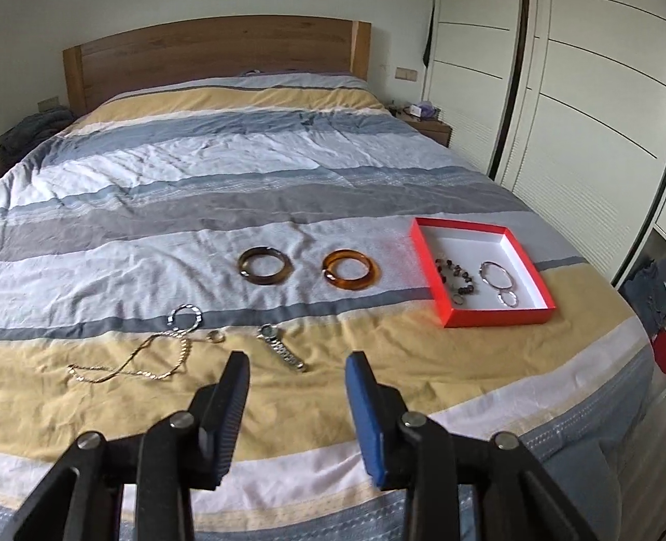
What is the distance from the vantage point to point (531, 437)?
0.27m

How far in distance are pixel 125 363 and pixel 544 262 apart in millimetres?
728

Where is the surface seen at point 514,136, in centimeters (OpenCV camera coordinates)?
(98.1, -70.1, 138.3)

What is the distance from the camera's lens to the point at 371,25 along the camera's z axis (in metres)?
1.59

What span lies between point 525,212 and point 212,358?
794 millimetres

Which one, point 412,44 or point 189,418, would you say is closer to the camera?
point 189,418

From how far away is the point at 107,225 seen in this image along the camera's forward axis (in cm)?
49.1

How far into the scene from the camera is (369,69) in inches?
70.79

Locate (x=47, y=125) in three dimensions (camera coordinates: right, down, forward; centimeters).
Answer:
(-158.7, -85.8, 111.7)

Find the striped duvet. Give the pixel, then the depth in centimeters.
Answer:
(147, 197), 58.4 centimeters

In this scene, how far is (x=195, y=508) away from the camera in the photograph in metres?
0.19

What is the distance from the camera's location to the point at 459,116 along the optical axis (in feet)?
5.68

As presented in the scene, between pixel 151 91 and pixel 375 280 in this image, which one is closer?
pixel 375 280

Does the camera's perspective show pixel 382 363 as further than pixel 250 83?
No

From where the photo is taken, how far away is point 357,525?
20.7 centimetres

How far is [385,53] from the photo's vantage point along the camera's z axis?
5.733 feet

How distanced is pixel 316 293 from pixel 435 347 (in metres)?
0.17

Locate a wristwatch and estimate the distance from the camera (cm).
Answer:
(282, 350), 35.2 cm

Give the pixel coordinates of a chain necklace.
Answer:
(132,368)

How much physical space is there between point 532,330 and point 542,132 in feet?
4.27
